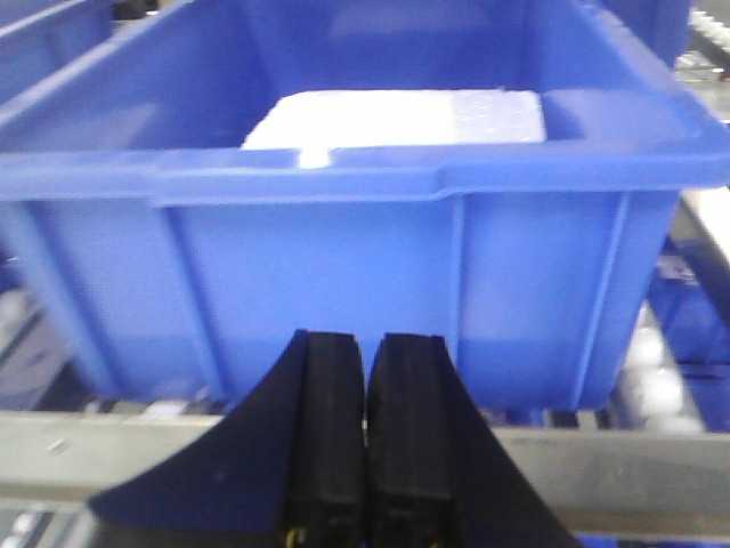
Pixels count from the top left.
> What's the distance from my viewpoint to the spot at pixel (132,163)? (Unit: centimeters)
Roughly 23.8 cm.
> In this picture, how far from the camera is the spot at pixel (646,154)? (Unit: centimeters)
Roughly 21.0 cm.
> depth check: the spot at pixel (378,333) beyond the spot at pixel (186,95)?
No.
